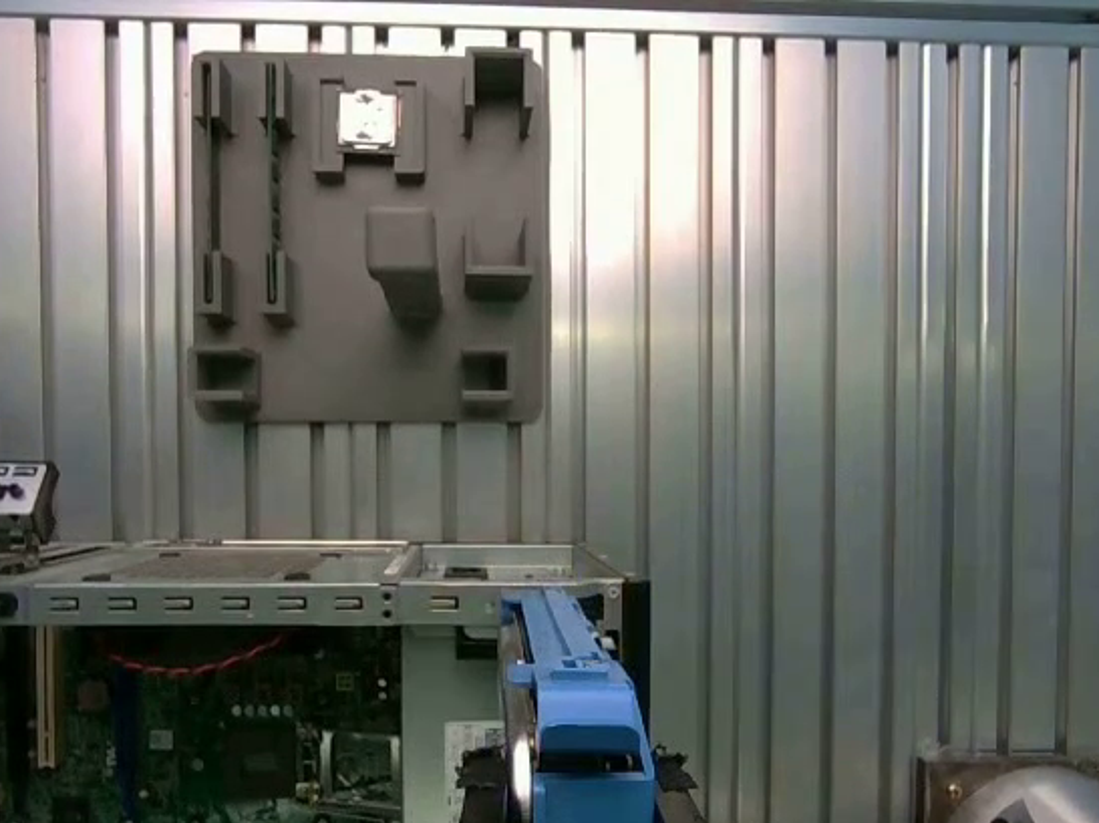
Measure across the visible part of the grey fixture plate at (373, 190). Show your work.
True span ~ 21.4 cm
Edge pixels: (368, 57), (368, 419)
Span in pixels = 419 - 57 = 362 px
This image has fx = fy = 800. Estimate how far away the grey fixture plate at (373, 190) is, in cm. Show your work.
Depth = focal length * true span / span in pixels = 800 * 21.4 / 362 = 47.3 cm
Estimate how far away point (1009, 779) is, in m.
0.497
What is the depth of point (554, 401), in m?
0.489
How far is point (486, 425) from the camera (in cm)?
48.8
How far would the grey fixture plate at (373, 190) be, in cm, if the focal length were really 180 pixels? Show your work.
Depth = focal length * true span / span in pixels = 180 * 21.4 / 362 = 10.6 cm
